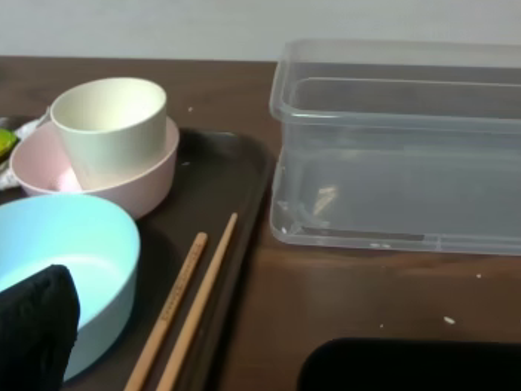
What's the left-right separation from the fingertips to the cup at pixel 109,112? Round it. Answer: Roughly 6 in to the left for the cup at pixel 109,112.
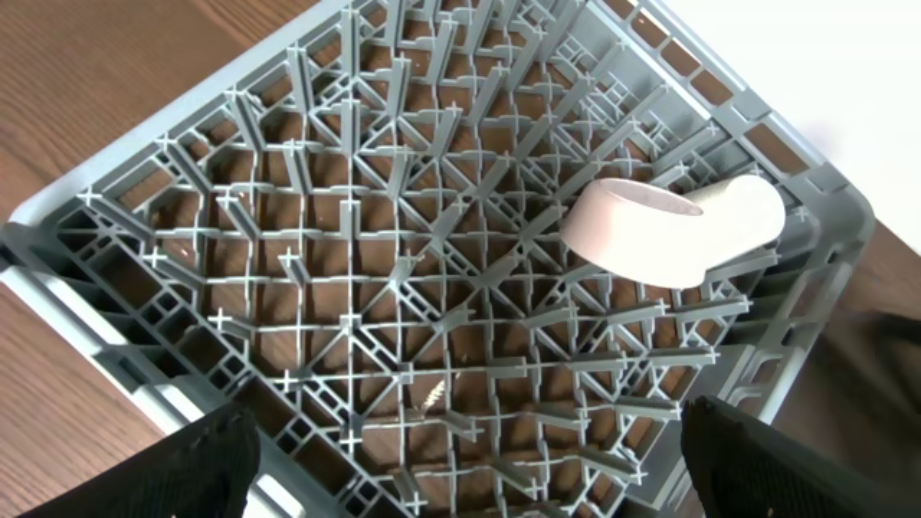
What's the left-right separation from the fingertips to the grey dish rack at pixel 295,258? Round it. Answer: Roughly 5 in to the left for the grey dish rack at pixel 295,258.
